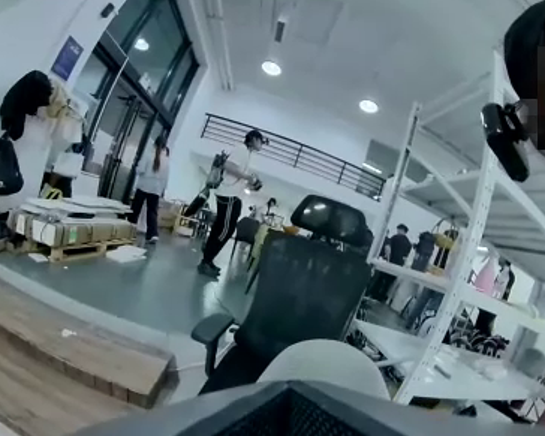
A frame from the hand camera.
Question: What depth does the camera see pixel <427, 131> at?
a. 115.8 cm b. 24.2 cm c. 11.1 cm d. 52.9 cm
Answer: a. 115.8 cm

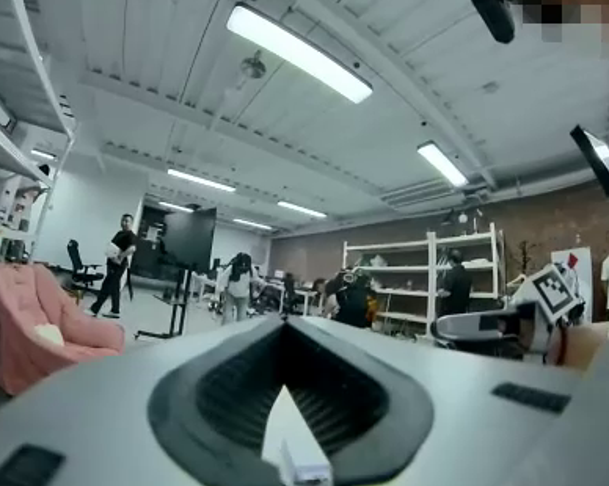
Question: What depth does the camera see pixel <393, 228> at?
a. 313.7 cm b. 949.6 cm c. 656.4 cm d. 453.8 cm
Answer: d. 453.8 cm

